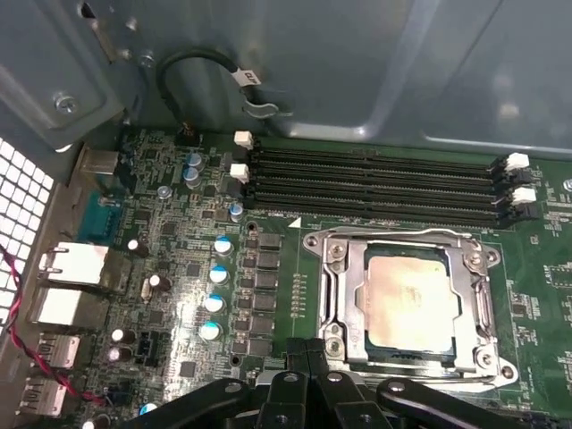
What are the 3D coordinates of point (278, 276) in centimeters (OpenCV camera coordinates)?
(-0.3, 2.9, 17.7)

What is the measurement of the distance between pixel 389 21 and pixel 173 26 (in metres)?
0.087

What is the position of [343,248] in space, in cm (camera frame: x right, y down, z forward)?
(3.0, 1.5, 17.6)

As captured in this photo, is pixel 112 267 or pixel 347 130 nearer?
pixel 112 267

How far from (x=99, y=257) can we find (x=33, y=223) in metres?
0.029

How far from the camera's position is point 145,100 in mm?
178

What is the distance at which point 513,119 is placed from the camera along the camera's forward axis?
0.180 meters

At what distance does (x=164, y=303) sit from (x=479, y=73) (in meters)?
0.179

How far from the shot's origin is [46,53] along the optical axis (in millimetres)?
116

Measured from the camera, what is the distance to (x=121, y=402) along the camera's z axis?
14.7cm

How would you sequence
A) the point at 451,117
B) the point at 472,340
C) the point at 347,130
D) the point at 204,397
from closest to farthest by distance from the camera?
the point at 204,397, the point at 472,340, the point at 451,117, the point at 347,130

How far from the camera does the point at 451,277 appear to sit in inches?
6.76

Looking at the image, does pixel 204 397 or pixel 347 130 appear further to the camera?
pixel 347 130

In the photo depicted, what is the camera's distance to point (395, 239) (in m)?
0.184

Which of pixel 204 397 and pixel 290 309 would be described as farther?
pixel 290 309

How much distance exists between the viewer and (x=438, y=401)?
0.097 meters

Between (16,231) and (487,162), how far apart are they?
23.3 cm

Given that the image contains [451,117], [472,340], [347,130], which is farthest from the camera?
[347,130]

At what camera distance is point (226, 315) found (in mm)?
170

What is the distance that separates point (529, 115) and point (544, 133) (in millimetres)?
22

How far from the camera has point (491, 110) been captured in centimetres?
17.5

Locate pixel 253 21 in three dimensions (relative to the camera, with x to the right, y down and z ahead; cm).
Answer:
(-1.2, -8.0, 14.3)

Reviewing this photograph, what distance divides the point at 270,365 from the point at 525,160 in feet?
0.545
